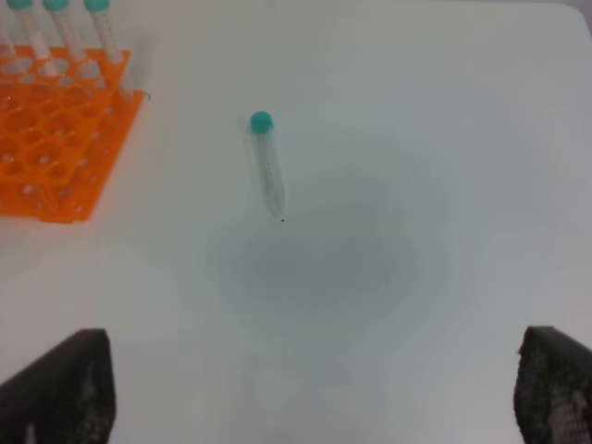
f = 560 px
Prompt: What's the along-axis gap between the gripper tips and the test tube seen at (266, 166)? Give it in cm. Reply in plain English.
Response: The test tube seen at (266, 166) lies ahead of the gripper tips, along the gripper axis, by 38.9 centimetres.

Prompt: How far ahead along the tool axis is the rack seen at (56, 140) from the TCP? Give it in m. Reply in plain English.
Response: For the fingertips to be even with the rack seen at (56, 140), the arm must advance 0.357 metres.

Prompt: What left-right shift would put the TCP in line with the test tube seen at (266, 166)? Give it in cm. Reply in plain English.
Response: The horizontal offset in the image from the tool tip to the test tube seen at (266, 166) is 1.9 centimetres left.

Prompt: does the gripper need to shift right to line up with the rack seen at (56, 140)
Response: no

